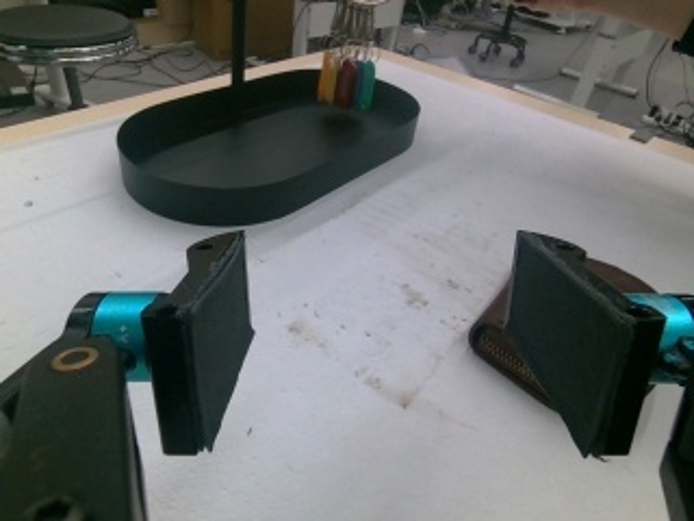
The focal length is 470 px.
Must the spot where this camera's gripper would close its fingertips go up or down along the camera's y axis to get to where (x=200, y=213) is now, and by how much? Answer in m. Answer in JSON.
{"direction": "up", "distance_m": 0.038}

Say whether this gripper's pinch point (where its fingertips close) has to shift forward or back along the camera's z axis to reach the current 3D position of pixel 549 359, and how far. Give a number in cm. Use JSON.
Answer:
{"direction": "back", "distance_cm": 2.1}

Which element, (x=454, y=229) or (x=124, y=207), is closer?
(x=124, y=207)

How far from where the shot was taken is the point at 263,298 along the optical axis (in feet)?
0.881

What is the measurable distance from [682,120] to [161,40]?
9.434 feet

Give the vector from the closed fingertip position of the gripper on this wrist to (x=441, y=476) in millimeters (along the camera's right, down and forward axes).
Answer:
(32, 84, 86)

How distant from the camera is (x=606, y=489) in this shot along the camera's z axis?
20.6 centimetres

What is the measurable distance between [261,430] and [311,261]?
12.1 centimetres

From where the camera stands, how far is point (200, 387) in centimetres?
7.8

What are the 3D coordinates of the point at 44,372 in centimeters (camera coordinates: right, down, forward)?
(-4.2, 1.5, 6.4)

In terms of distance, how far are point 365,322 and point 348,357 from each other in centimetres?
2.8

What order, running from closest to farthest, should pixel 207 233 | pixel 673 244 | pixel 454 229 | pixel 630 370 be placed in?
pixel 630 370 < pixel 207 233 < pixel 454 229 < pixel 673 244

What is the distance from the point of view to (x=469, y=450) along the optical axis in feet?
0.691

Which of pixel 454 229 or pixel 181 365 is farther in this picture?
pixel 454 229

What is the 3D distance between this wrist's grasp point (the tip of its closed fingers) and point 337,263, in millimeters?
188

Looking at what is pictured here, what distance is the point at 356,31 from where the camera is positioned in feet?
1.468

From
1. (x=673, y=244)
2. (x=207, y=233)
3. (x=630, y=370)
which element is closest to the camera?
(x=630, y=370)

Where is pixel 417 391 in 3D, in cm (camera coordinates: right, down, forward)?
(3.4, 6.4, 23.2)

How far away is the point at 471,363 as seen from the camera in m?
0.250

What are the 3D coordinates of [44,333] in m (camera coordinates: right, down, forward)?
(-0.150, 0.036, 0.229)

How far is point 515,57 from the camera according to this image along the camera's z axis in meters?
3.215

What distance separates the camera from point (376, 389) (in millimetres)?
229

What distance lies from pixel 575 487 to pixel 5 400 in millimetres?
217

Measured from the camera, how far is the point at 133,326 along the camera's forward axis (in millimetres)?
80

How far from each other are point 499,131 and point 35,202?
0.439 m

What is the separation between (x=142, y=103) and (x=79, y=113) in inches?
2.40
